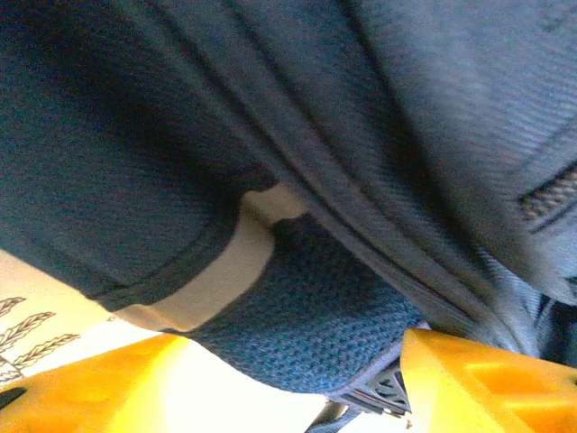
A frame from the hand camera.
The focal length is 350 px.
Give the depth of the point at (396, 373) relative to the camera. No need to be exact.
~10 cm
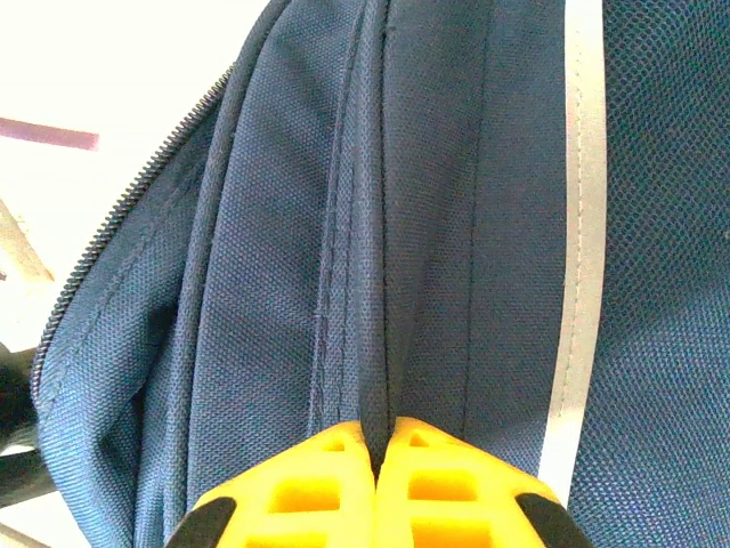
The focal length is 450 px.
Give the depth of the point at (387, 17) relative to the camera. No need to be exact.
~9 cm
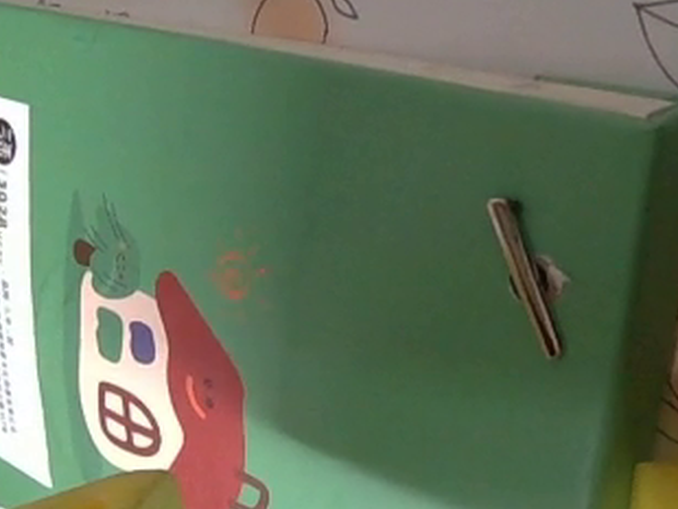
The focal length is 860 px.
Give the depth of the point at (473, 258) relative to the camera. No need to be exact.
~8 cm
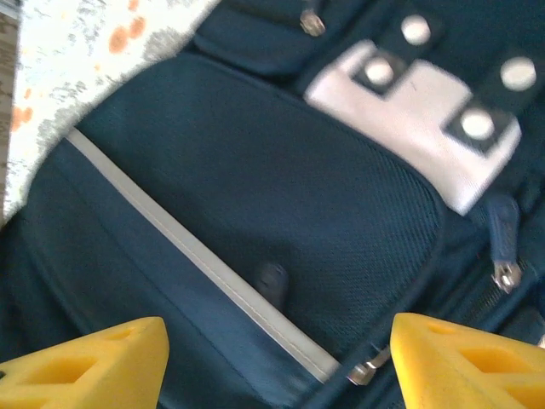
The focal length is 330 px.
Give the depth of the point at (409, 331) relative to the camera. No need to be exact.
~8 cm
